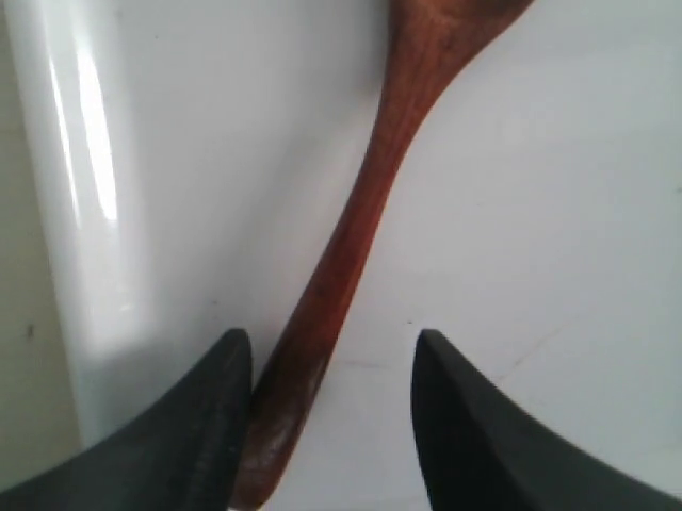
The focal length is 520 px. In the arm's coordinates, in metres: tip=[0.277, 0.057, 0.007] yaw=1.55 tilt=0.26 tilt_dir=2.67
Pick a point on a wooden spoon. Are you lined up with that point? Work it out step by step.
Wooden spoon: pixel (352, 257)
Going straight down, the gripper lands at: (327, 345)
Offset right in the image ≈ 0.003 m
Offset up in the image ≈ 0.026 m
Image right, in the arm's axes = (cos(yaw), sin(yaw)) = (cos(1.55), sin(1.55)) = (0.021, 1.000)
Image up, in the arm's axes = (-sin(yaw), cos(yaw)) = (-1.000, 0.021)
Move = offset right × image right + offset up × image up = 0.003 × (0.021, 1.000) + 0.026 × (-1.000, 0.021) = (-0.026, 0.004) m
Goal = tip + move = (0.277, 0.057) + (-0.026, 0.004) = (0.251, 0.061) m
Distance to move = √((-0.026)² + 0.004²) = 0.026 m
Lined up (within 0.02 m)? 0.026 ≥ 0.02, so no
